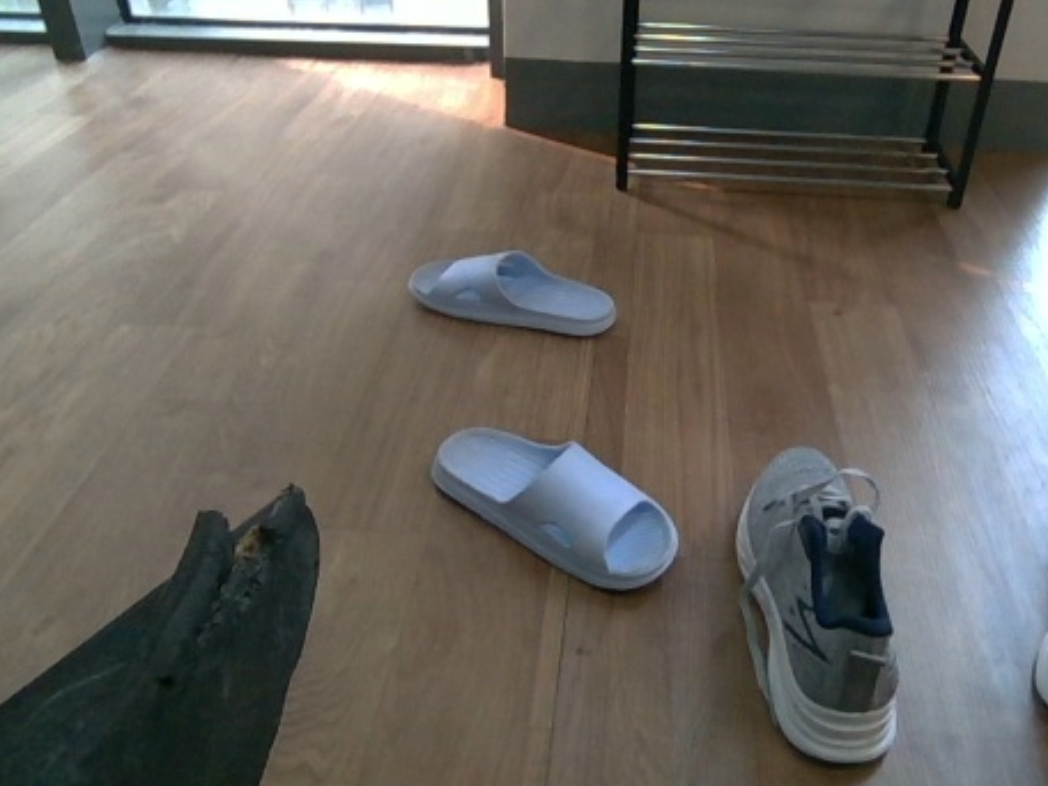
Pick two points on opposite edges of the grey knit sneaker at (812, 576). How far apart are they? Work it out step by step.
Real span ≈ 25.0 cm
Edge pixels: (797, 448), (834, 761)
Span in pixels = √((834 - 797)² + (761 - 448)²) = 315 px
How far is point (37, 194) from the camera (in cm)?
133.1
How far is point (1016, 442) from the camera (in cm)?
87.3
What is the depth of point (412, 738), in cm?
62.5
